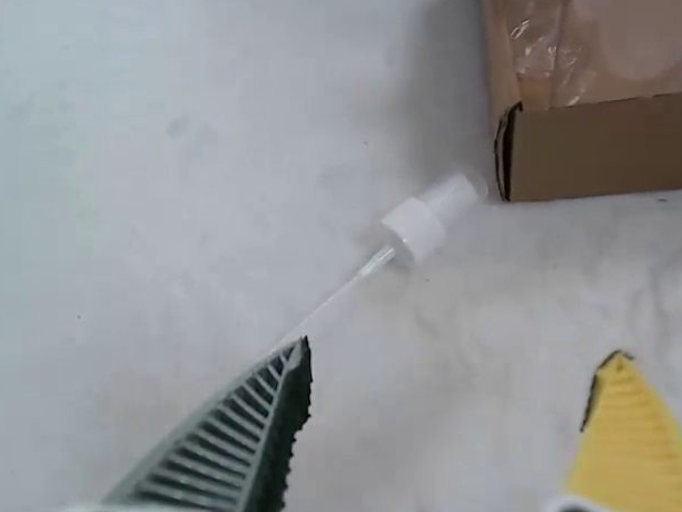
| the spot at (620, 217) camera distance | 19 cm. |
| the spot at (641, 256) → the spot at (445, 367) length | 8 cm. |
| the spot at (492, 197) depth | 20 cm. |
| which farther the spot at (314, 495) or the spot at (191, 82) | The spot at (191, 82). |
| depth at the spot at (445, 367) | 18 cm. |
